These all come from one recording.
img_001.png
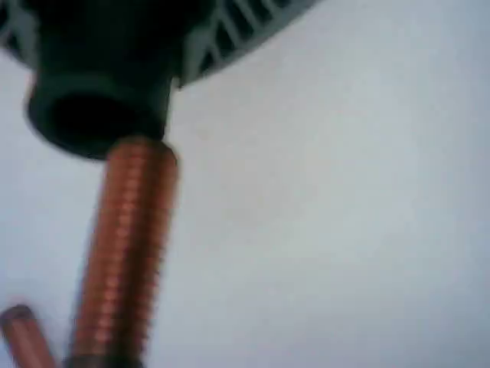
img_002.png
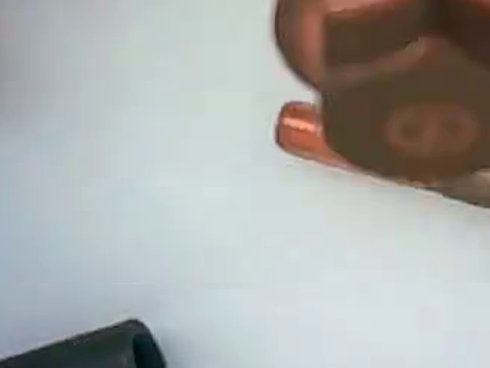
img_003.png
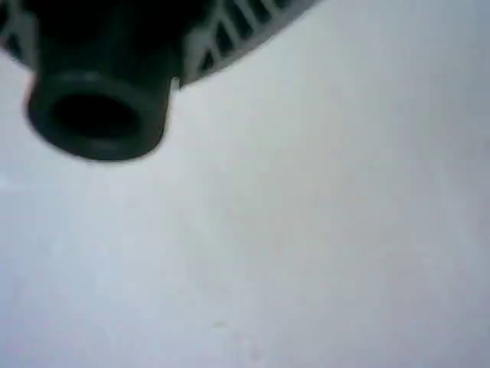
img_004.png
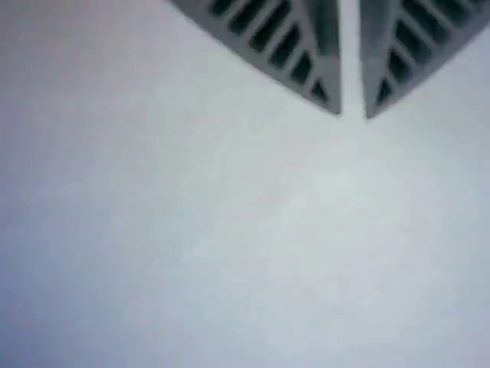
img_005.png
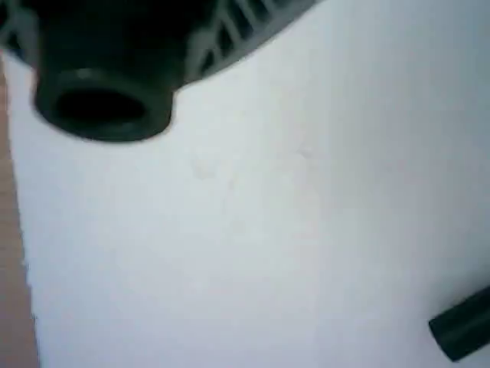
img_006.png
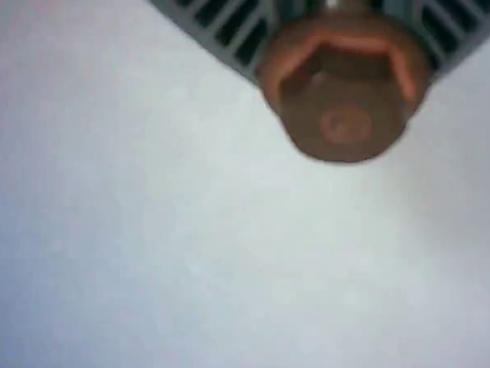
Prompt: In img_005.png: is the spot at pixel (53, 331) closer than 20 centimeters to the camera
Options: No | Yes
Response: No

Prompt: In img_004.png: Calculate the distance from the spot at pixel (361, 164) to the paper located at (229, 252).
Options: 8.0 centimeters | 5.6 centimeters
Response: 8.0 centimeters

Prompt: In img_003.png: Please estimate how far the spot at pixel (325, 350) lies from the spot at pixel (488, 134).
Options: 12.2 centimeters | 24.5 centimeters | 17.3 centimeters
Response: 17.3 centimeters

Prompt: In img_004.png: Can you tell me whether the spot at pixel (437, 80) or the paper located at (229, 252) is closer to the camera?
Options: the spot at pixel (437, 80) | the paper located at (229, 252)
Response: the paper located at (229, 252)

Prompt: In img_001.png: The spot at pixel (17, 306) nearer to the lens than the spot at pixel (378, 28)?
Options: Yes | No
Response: Yes

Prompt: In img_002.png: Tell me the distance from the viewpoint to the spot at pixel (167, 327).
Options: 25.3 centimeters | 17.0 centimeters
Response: 25.3 centimeters

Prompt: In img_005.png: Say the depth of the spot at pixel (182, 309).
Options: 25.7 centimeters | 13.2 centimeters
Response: 25.7 centimeters

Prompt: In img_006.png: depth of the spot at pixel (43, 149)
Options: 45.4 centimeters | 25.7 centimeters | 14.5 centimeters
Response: 14.5 centimeters

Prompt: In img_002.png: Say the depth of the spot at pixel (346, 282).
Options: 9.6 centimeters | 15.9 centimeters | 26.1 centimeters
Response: 26.1 centimeters

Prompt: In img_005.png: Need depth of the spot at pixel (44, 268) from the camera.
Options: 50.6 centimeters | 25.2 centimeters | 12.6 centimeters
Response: 25.2 centimeters

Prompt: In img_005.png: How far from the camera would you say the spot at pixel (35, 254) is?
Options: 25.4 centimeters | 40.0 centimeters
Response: 25.4 centimeters

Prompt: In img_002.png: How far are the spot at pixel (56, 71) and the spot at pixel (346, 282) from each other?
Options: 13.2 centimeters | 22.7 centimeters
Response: 13.2 centimeters

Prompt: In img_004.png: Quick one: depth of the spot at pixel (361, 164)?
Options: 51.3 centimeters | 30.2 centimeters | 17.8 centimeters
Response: 17.8 centimeters

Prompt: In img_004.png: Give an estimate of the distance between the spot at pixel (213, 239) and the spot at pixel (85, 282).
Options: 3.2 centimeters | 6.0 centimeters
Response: 6.0 centimeters

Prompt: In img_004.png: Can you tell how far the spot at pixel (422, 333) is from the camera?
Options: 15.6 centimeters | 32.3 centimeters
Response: 15.6 centimeters

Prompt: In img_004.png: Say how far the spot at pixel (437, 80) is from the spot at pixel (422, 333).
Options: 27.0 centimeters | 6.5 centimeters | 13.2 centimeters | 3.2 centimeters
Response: 13.2 centimeters

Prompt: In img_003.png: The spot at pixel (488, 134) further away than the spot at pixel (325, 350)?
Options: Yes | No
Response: No

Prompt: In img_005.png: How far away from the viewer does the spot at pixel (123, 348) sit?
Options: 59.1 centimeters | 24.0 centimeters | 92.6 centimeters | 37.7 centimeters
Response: 24.0 centimeters

